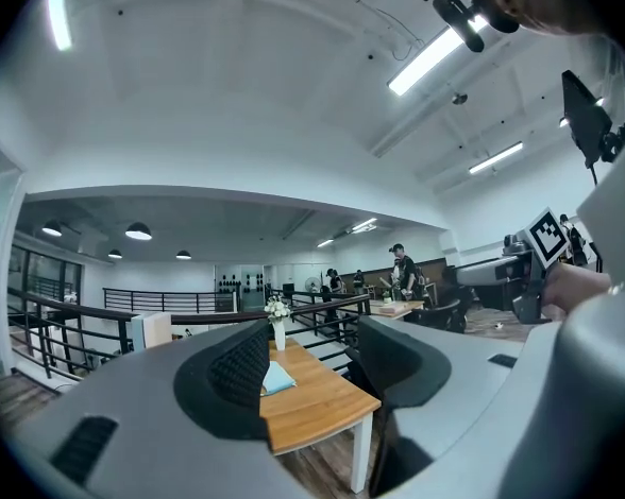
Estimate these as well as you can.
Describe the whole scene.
A wide-angle view shows a large indoor space with white walls, a high ceiling and dark railings. In front, between the gripper's dark fingers, is a wooden table with a white vase of pale flowers and a light blue cloth. Further back, a few people are near other tables, and a black-and-white square marker is visible on equipment at the right.

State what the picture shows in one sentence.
The picture shows a gripper's view of a wooden table with a vase of flowers and a blue cloth in a big, bright room with railings and people in the background.

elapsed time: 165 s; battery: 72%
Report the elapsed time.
The elapsed time is 165 s.

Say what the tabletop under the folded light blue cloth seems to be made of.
Wood, or a wood-look laminate.

Distance of the spot at (276, 379) from the lens?
About 0.66 meters.

Could you estimate how far the surface at (394, 203) is from the camera?
About 2.64 meters.

